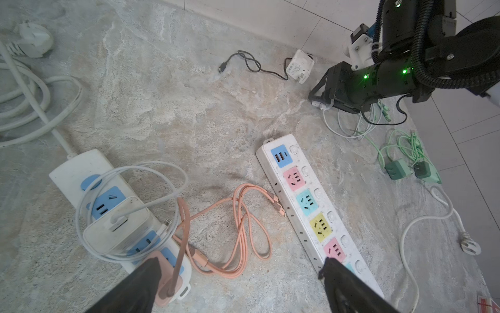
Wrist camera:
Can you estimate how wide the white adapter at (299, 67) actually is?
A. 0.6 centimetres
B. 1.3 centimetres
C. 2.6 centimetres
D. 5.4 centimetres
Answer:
D
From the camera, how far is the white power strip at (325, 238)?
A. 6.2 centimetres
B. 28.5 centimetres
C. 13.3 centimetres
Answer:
B
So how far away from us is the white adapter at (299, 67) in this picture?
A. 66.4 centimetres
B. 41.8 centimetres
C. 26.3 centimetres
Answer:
B
